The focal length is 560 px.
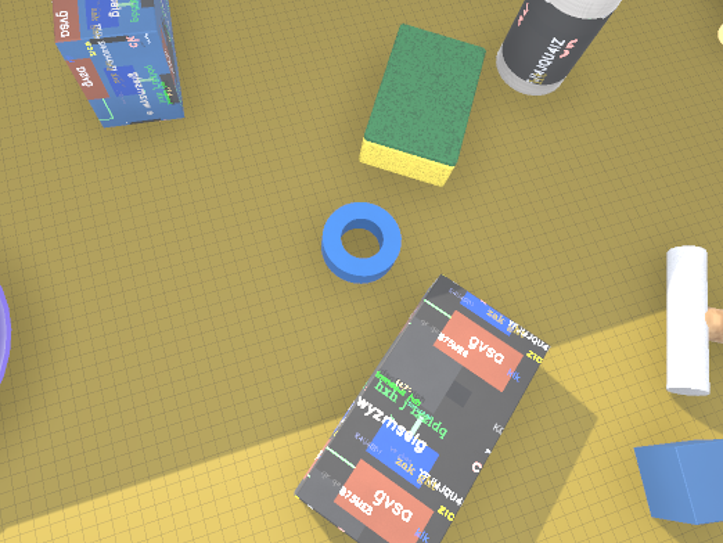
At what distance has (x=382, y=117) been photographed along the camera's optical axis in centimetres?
42.7

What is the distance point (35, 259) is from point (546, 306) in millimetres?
386

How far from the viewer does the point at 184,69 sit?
0.466 m

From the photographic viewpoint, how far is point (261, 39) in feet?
1.588

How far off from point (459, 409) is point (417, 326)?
0.197ft

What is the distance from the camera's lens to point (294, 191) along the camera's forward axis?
44.3 cm

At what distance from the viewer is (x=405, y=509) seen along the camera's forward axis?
13.48 inches

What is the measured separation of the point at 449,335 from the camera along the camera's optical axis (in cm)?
38.0

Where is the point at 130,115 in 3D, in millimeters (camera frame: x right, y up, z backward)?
(-182, 123, -433)

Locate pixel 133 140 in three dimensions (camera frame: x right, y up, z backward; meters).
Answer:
(-0.182, 0.105, -0.440)

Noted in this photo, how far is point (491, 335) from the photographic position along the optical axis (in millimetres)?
384

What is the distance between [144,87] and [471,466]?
1.147ft

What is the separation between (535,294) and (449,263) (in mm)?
70

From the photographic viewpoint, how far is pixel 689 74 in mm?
526

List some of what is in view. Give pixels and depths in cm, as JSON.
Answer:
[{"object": "box", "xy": [423, 427], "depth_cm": 35.9}, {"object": "block", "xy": [698, 481], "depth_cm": 36.3}]
